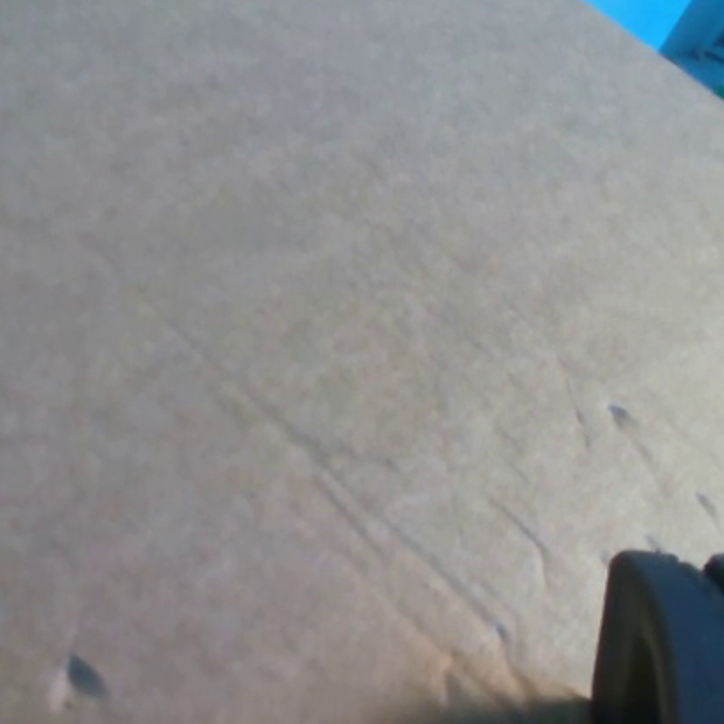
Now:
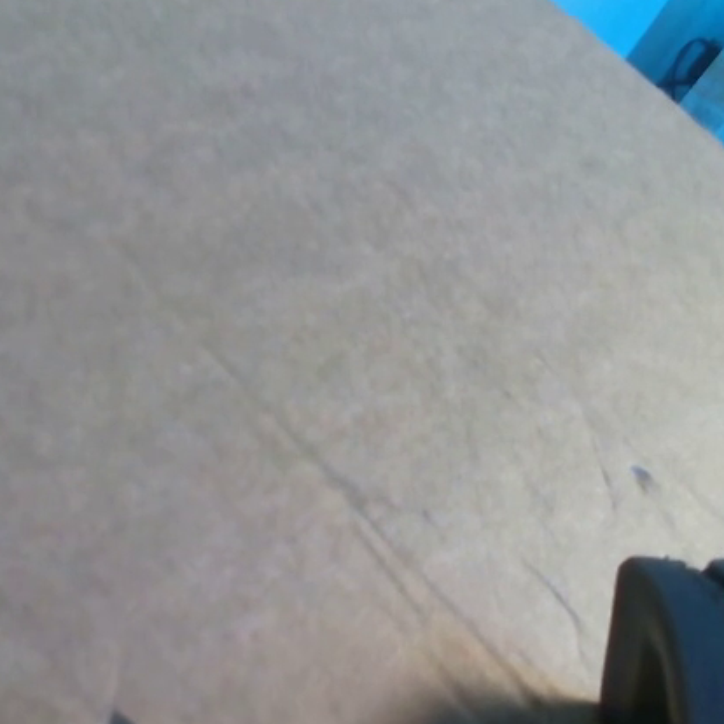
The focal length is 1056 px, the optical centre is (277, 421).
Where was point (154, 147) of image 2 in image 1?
[120, 145]
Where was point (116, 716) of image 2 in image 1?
[74, 660]
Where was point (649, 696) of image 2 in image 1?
on the gripper
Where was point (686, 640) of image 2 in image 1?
on the gripper
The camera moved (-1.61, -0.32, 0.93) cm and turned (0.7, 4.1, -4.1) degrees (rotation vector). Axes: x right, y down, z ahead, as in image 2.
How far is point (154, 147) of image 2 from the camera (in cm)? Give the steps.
Match in image 1: (120, 145)
Lens distortion: small
With the camera's turn undone = (120, 145) rotated by (-0.7, -4.1, 4.1) degrees = (63, 142)
Shift in x = 63 − 154 = -91 px
Pixels from centre = 63 − 277 = -214 px
Depth = (focal length × move right − pixels from centre × move ahead) / shift = (1056 × (-1.61) − (-214) × 0.93) / (-91) = (-1700.16 − (-199.02)) / (-91) = -1501.14 / (-91) = 16.5 cm
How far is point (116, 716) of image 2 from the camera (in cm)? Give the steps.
Match in image 1: (74, 660)
Lens distortion: small
With the camera's turn undone = (74, 660) rotated by (-0.7, -4.1, 4.1) degrees = (-24, 660)
Shift in x = -24 − 116 = -140 px
Pixels from centre = -24 − 277 = -301 px
Depth = (focal length × move right − pixels from centre × move ahead) / shift = (1056 × (-1.61) − (-301) × 0.93) / (-140) = (-1700.16 − (-279.93)) / (-140) = -1420.23 / (-140) = 10.1 cm
